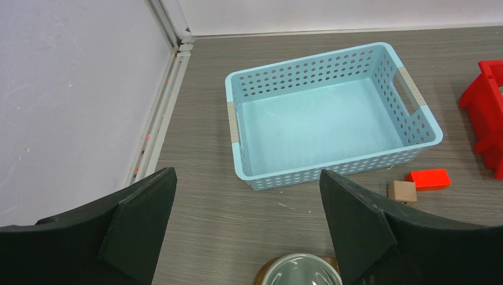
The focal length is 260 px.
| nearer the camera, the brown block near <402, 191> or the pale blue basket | brown block |
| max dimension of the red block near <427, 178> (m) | 0.052 |
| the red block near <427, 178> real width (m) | 0.031 |
